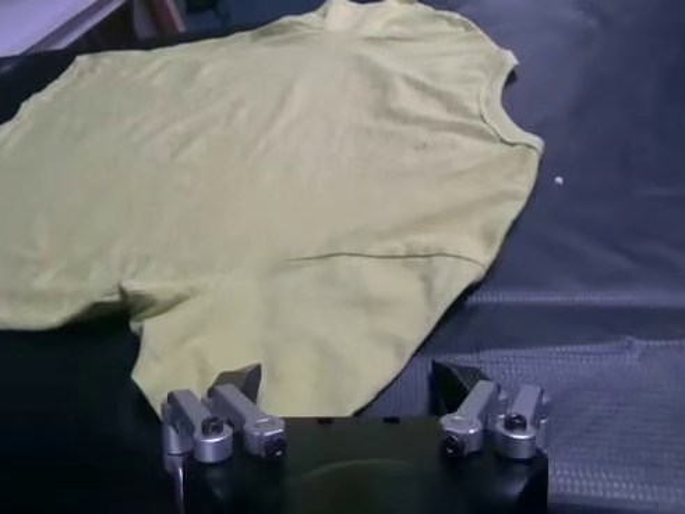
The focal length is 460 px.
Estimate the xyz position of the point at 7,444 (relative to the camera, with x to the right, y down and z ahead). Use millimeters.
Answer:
(-189, 106, 249)

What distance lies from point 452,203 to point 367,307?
10.0 centimetres

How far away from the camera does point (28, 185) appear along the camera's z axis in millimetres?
430

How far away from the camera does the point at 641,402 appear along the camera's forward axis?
0.21 meters

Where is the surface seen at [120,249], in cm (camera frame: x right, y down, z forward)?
(-16.8, -0.6, 34.1)

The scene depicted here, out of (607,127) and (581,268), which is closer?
(581,268)

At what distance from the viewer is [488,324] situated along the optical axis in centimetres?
24.8

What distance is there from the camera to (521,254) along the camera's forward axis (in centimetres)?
27.6

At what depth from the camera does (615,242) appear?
270 millimetres

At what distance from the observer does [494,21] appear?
0.49 m

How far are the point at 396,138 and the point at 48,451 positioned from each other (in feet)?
1.03

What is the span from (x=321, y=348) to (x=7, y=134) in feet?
1.66

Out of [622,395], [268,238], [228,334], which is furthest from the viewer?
[268,238]

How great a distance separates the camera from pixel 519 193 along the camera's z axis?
1.006ft

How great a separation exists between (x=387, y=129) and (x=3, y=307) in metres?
0.32

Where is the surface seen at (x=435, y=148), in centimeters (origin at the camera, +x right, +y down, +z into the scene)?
(7.1, -8.3, 35.6)

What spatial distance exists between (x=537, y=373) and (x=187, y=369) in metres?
0.19

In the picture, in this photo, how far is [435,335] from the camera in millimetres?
249

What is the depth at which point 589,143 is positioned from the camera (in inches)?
13.18

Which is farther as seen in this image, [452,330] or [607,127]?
[607,127]

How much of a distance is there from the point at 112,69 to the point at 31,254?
13.89 inches

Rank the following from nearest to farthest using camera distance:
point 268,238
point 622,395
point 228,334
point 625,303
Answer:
point 622,395, point 625,303, point 228,334, point 268,238

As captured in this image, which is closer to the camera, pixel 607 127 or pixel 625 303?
pixel 625 303
